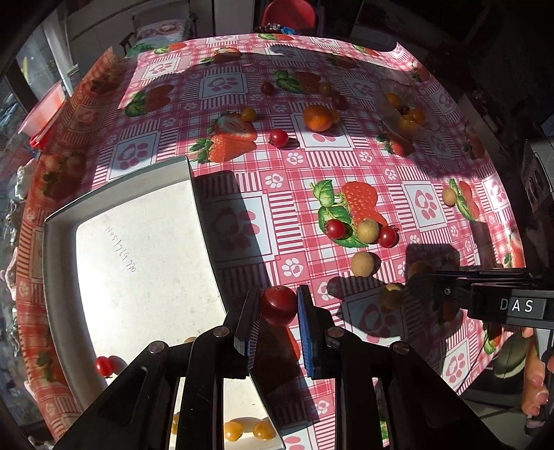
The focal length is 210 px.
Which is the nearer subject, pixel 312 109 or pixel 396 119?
pixel 312 109

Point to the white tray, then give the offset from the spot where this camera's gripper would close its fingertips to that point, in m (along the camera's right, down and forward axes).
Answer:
(145, 249), offset (-0.130, -0.022, 0.050)

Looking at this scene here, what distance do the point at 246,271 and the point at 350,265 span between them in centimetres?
10.2

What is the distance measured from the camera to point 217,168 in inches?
8.60

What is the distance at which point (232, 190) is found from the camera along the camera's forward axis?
0.213 meters

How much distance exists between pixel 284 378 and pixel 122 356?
163mm

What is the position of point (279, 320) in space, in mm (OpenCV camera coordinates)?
(0, 45, 107)

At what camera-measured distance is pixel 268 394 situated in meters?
0.160

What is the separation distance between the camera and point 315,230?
21.2 cm

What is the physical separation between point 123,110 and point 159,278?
29.1cm

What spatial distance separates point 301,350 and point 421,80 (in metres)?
0.631

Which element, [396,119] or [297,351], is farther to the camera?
[396,119]

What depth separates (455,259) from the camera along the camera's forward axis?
22.6cm

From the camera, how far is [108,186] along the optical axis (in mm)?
163

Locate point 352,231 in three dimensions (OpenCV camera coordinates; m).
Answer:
(0.077, -0.005, 0.217)

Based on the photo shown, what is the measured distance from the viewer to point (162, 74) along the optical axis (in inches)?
10.56

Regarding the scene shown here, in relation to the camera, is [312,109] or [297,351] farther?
[312,109]

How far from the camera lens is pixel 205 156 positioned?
0.223 metres

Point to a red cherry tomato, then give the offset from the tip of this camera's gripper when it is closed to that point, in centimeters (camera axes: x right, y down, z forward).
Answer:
[279,305], offset (0.0, 0.1, -2.5)
